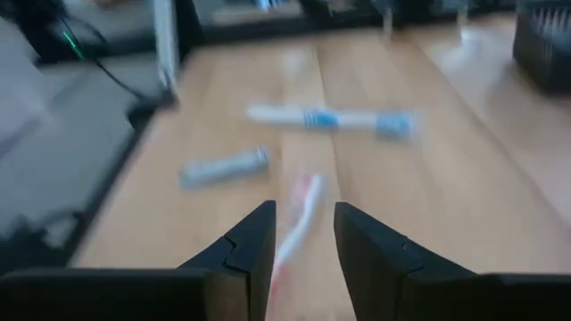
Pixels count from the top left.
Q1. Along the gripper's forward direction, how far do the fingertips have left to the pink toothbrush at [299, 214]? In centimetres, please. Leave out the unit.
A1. 8.8

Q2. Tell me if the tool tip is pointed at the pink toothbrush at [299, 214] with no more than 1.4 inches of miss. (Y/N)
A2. N.

